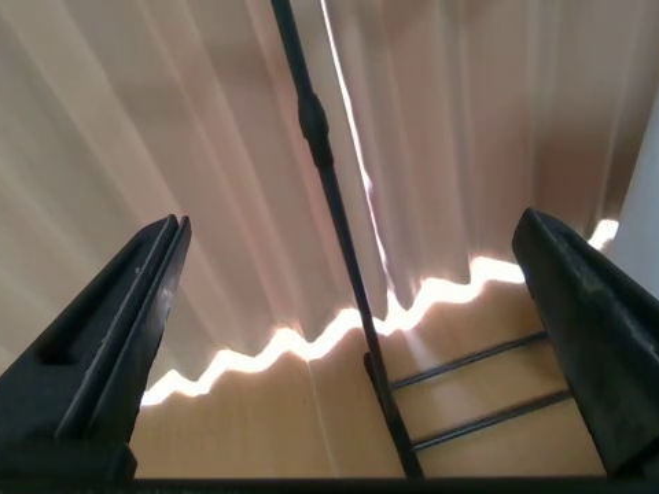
<question>distance camera the surface at (x=569, y=183)
Answer in centimetres. Number only.</question>
<answer>107.9</answer>
<question>distance camera the surface at (x=553, y=201)
Answer in centimetres. Number only.</question>
<answer>110.6</answer>
<question>distance camera the surface at (x=387, y=34)
Answer in centimetres. Number only.</question>
<answer>78.8</answer>
<question>distance camera the surface at (x=183, y=142)
Answer in centimetres. Number only.</question>
<answer>83.6</answer>
<question>distance camera the surface at (x=390, y=464)
Answer in centimetres. Number only.</question>
<answer>95.9</answer>
<question>distance camera the surface at (x=275, y=196)
Answer in centimetres. Number only.</question>
<answer>95.1</answer>
<question>How far apart are the surface at (x=390, y=464) and the surface at (x=183, y=142) in real space, point to point (centimetres)? Number only.</question>
<answer>79.4</answer>
